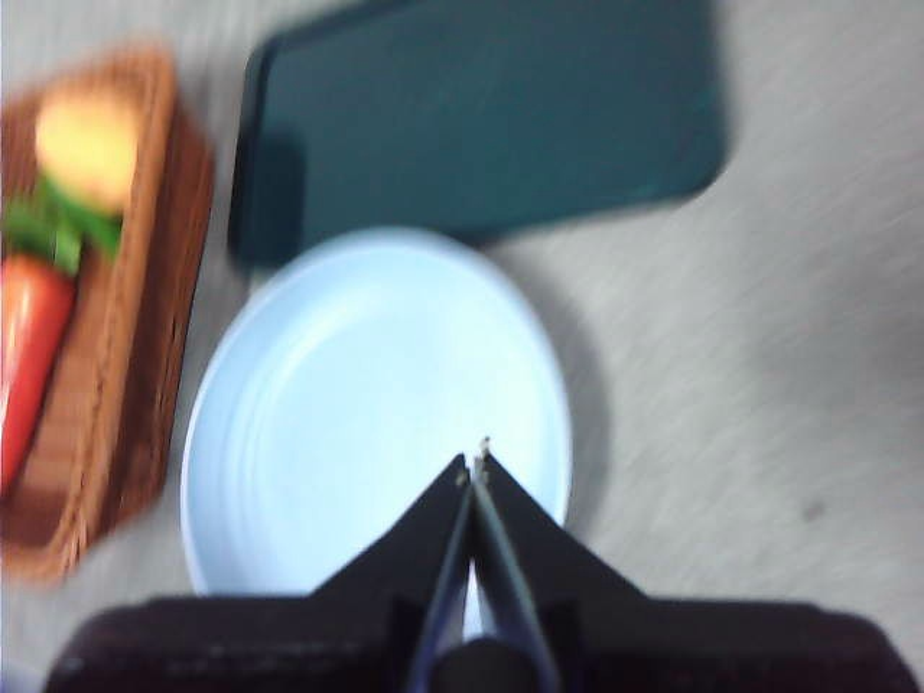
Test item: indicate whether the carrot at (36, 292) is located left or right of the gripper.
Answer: Left
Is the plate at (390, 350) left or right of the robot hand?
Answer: Left
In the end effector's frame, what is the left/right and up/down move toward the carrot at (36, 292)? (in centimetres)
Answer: Left 25.5cm; down 3.8cm
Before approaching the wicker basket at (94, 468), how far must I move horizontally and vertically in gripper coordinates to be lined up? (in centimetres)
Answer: Left 17.5cm; down 9.0cm
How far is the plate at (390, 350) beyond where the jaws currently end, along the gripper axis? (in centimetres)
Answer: About 18.6cm
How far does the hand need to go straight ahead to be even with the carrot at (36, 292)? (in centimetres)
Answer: About 26.3cm
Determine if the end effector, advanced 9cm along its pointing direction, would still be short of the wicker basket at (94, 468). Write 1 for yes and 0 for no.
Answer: 1
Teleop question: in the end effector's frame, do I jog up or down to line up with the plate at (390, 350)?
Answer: Down
